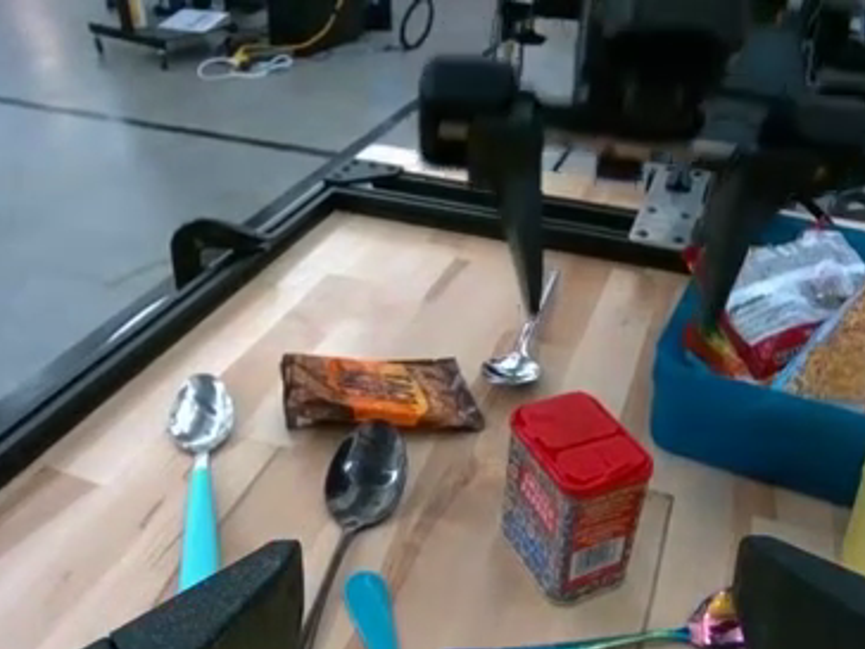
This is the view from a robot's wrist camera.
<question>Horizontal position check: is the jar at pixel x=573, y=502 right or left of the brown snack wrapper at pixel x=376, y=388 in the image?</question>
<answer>right</answer>
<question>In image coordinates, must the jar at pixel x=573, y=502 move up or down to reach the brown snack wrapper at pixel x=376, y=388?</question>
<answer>up</answer>
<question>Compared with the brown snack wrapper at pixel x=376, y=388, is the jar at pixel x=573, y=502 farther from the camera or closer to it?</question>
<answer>closer</answer>
